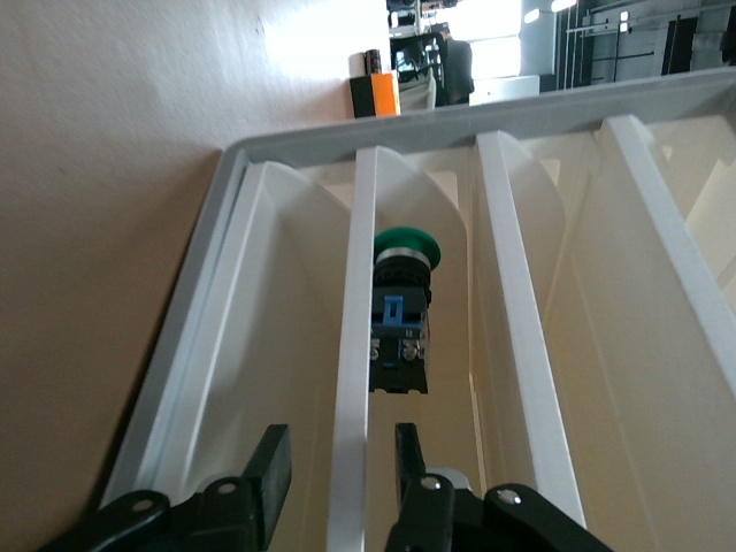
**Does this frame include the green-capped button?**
Yes

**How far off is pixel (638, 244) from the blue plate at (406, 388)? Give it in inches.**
The camera can't see the blue plate from here.

